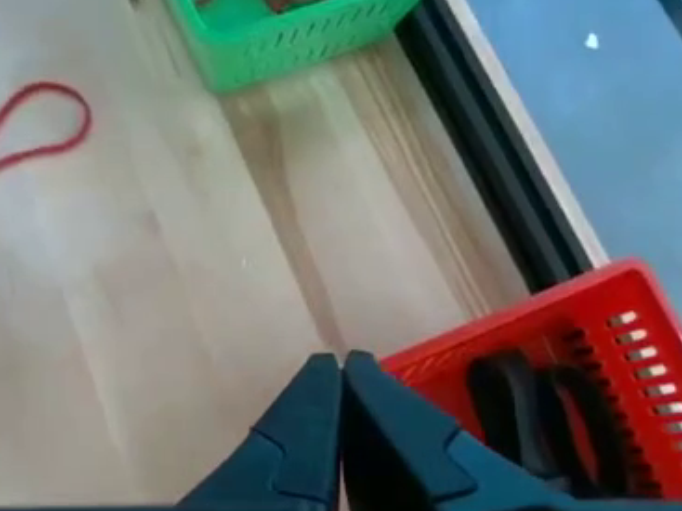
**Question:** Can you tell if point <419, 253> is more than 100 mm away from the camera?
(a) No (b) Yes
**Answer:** (b)

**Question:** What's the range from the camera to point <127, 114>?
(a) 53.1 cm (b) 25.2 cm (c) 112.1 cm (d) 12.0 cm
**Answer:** (b)

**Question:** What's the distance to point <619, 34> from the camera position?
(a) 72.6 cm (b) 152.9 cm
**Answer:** (b)

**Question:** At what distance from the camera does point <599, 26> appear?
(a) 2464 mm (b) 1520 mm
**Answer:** (b)

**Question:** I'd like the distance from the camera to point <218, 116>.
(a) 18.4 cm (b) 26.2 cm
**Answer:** (b)

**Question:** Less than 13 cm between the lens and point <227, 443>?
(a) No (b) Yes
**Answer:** (a)

